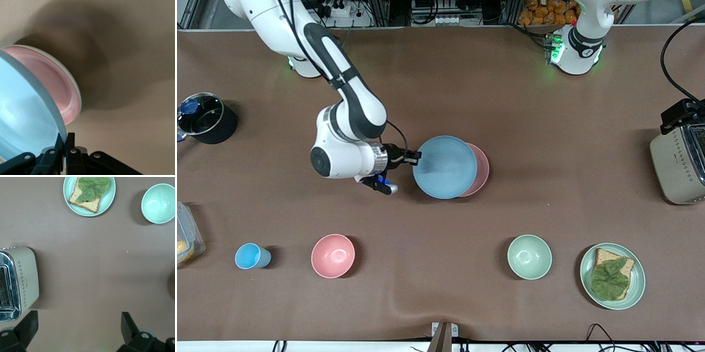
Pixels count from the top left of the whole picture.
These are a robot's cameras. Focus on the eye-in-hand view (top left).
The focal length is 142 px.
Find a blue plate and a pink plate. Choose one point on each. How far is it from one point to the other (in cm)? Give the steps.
Blue plate: pixel (6, 105), depth: about 19.1 cm
Pink plate: pixel (53, 82), depth: about 25.5 cm
Gap in the image plane: about 6.5 cm
Depth gap = 25.5 - 19.1 = 6.4 cm
Total distance = sqrt(gap in the image plane^2 + depth gap^2) = sqrt(6.5^2 + 6.4^2) = 9.1 cm
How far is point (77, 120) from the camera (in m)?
0.34
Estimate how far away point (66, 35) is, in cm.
20.8
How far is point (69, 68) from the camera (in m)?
0.24
